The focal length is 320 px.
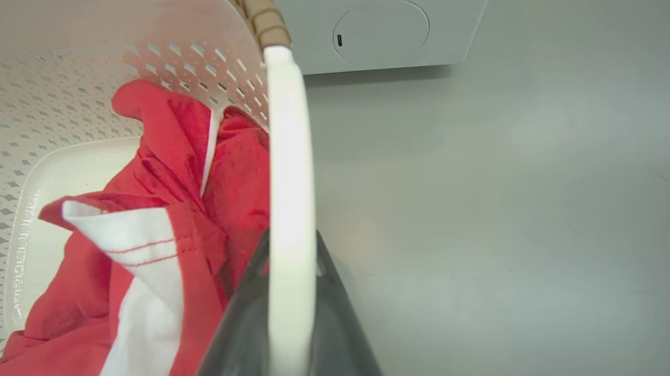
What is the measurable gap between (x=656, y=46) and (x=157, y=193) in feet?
1.826

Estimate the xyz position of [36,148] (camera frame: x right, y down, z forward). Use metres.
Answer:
(-0.234, -0.033, 0.231)

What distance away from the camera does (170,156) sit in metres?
0.159

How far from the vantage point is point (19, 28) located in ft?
0.528

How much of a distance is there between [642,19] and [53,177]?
660mm

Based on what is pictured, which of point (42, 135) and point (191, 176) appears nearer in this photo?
point (191, 176)

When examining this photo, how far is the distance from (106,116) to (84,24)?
80mm

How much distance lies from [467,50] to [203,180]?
361 mm

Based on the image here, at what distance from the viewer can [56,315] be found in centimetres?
14.4

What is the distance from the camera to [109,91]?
0.675ft

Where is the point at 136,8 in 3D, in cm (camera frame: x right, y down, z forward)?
(-9.7, -8.8, 15.6)

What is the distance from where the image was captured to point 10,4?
149 millimetres

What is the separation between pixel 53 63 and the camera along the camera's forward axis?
0.183 meters

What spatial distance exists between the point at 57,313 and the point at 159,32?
15.7 cm

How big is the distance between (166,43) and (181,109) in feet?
0.113

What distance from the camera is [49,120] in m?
0.219

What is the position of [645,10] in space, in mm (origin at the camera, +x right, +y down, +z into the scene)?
(380, -218, 431)

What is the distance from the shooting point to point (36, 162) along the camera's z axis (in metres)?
0.237

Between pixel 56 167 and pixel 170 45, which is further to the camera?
pixel 56 167

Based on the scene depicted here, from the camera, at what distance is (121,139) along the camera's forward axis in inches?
9.89
